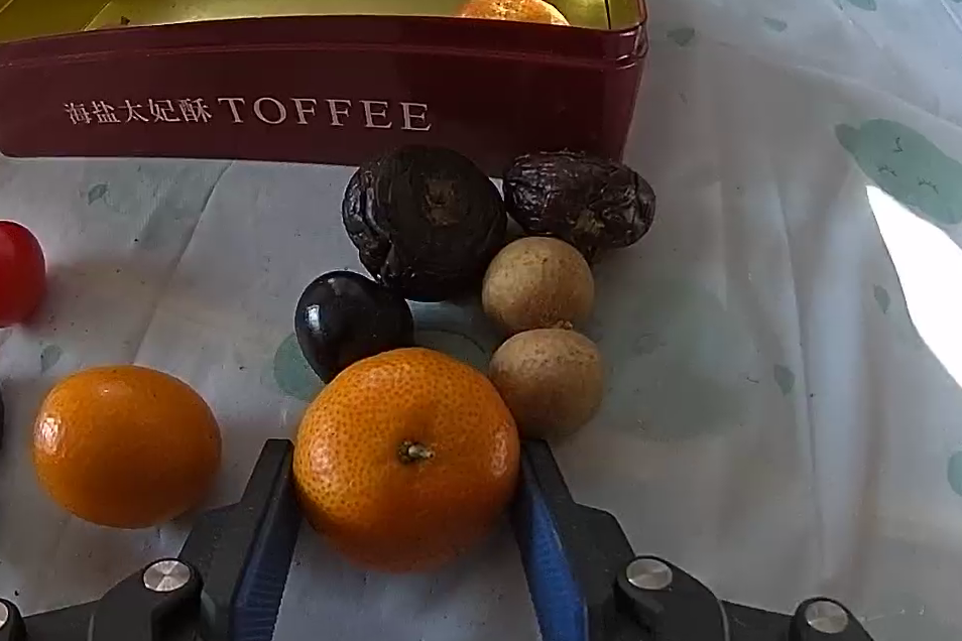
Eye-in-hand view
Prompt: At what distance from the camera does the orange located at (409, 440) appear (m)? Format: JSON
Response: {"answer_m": 0.100}

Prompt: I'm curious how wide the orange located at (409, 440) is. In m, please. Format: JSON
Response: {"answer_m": 0.039}

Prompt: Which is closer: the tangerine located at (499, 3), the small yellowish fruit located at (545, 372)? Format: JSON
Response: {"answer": "small yellowish fruit"}

